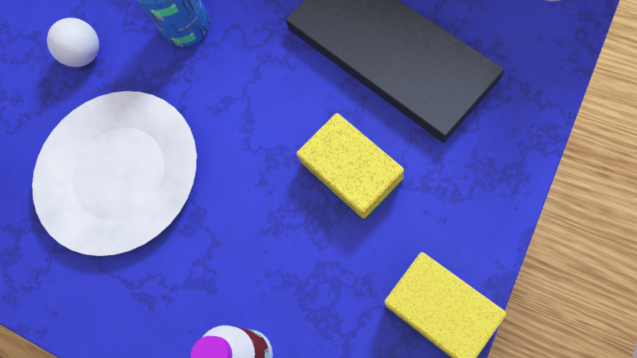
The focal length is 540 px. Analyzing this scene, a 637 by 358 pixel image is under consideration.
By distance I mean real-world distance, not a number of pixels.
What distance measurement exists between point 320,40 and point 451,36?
0.143 meters

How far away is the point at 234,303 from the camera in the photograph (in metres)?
0.554

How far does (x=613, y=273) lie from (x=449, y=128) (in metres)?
0.789

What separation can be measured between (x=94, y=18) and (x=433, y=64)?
1.411ft

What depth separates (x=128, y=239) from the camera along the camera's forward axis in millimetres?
579

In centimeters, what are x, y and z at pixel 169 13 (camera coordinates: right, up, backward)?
(-16.2, 18.0, -59.2)

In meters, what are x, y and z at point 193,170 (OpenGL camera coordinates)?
(-0.135, 0.010, -0.591)

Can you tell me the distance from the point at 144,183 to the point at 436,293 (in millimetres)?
336

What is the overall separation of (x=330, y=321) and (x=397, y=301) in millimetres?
79

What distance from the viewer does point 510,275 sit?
1.719ft

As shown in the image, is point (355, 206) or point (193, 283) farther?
point (193, 283)

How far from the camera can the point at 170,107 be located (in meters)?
0.619

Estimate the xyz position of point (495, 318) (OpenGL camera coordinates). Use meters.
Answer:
(0.155, -0.122, -0.476)

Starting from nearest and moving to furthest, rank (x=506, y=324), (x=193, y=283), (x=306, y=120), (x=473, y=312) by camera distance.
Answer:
(x=473, y=312) → (x=193, y=283) → (x=306, y=120) → (x=506, y=324)

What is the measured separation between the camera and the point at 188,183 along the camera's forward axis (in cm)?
58.7

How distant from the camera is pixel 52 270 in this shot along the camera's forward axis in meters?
0.595

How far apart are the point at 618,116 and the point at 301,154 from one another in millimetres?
975

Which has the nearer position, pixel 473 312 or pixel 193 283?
pixel 473 312

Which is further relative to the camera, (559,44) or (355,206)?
(559,44)

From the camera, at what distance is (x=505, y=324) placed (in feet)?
3.711

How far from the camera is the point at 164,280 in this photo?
1.879 ft

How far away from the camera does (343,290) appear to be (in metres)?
0.543

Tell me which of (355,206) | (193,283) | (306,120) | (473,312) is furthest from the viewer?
(306,120)
